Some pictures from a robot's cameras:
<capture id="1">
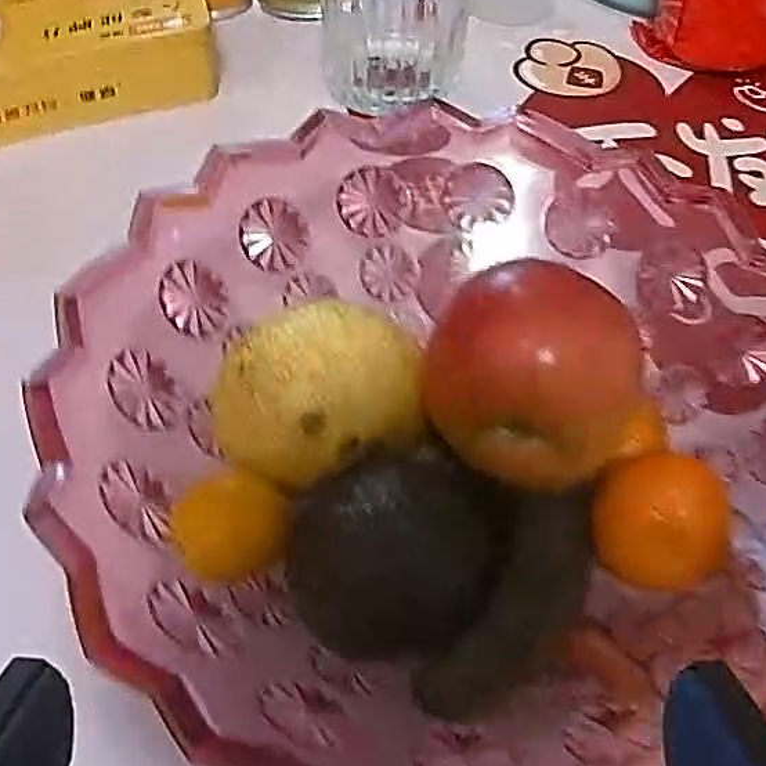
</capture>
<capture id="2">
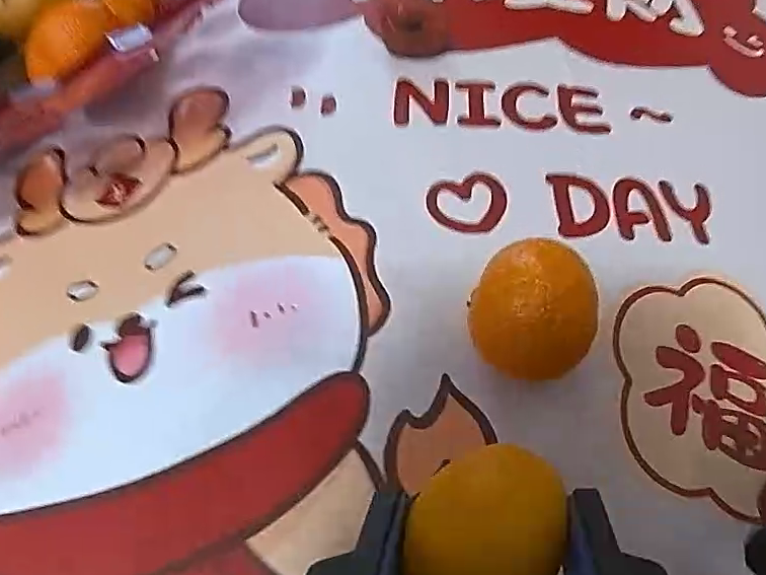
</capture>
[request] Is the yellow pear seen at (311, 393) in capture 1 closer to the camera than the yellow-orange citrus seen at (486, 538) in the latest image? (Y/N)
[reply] N.
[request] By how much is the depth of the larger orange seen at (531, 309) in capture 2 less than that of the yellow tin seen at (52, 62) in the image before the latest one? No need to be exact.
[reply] 23 centimeters.
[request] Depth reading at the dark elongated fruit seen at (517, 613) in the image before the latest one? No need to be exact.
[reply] 24 centimeters.
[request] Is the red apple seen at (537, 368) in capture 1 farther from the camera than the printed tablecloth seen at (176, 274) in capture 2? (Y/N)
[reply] Y.
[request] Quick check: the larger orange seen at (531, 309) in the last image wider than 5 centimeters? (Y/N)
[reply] N.
